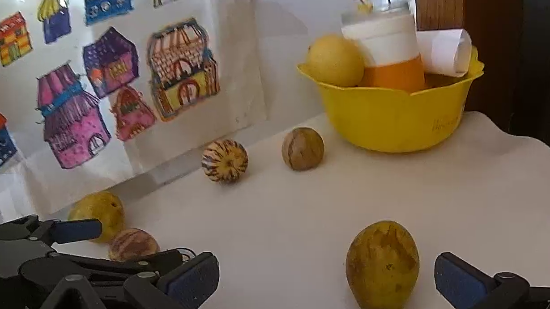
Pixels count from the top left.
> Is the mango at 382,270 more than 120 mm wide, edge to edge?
No.
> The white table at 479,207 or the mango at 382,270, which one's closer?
The closer one is the mango.
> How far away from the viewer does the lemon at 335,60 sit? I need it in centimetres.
About 31.4 cm from the camera.
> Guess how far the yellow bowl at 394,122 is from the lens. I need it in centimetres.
Looks like 32.9 cm.
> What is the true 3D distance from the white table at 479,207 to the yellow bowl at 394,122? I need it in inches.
About 4.7 in, straight-line.
